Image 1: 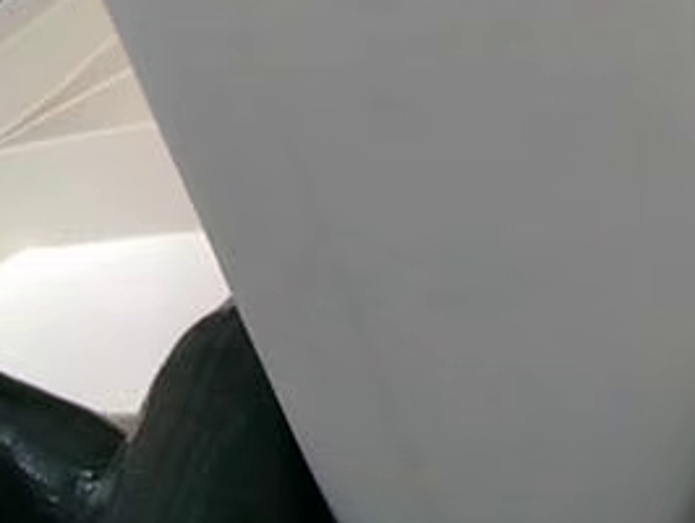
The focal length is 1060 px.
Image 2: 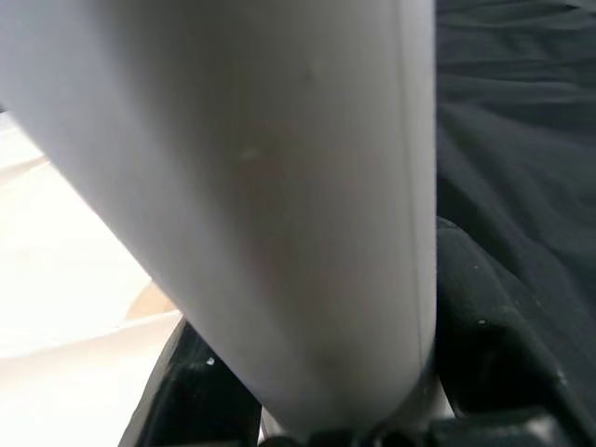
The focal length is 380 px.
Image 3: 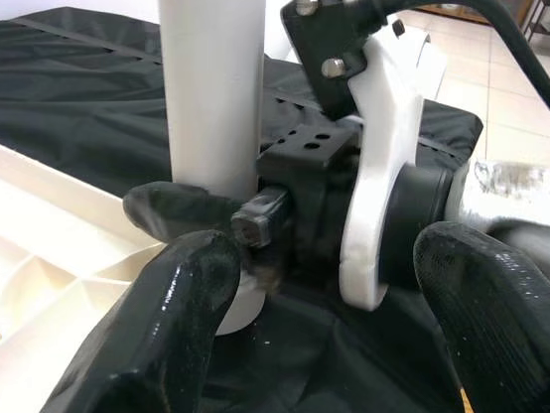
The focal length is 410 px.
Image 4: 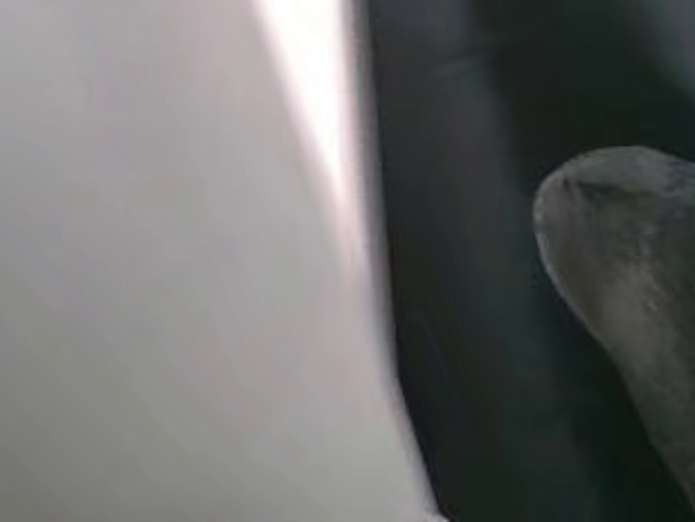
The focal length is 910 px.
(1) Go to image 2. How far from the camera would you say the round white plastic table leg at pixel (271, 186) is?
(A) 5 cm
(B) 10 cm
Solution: A
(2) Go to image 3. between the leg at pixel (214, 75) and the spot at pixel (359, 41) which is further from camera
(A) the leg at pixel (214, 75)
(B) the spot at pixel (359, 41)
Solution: A
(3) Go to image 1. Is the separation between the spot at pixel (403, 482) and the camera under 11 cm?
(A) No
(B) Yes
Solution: B
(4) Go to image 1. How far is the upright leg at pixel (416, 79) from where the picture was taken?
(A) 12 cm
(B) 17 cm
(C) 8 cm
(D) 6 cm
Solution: D
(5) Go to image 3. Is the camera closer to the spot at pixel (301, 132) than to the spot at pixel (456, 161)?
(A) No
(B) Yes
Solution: B
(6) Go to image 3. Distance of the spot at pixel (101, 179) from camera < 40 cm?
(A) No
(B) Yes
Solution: B
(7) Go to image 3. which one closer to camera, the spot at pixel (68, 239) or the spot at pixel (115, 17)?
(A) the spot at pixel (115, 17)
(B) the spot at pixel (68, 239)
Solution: B
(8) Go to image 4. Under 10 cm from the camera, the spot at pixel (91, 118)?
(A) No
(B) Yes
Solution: B
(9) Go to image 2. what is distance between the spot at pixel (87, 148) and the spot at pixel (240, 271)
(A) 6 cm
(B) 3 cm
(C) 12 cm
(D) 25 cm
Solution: B
